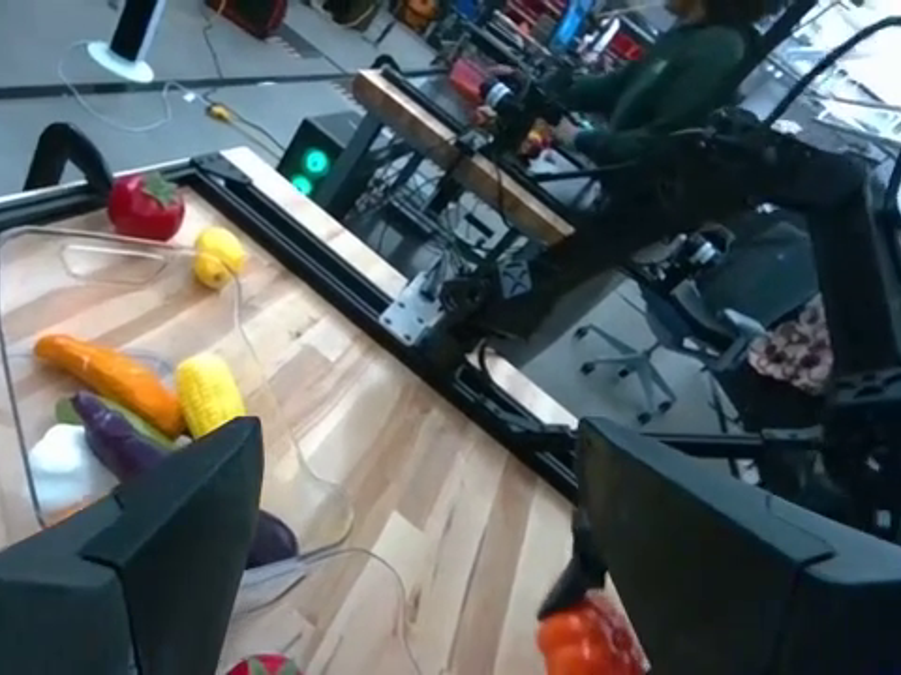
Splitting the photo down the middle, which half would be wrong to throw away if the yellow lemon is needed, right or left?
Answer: left
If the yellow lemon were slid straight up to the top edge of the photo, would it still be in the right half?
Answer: no
